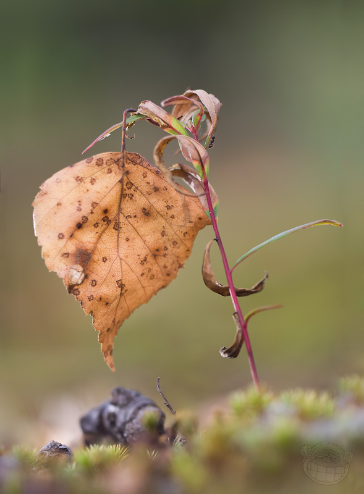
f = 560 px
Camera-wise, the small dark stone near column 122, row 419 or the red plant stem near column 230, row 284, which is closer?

The red plant stem is closest.

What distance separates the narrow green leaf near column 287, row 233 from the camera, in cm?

10.0 cm, roughly.

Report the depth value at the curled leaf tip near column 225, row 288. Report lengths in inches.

Roughly 4.1 in.

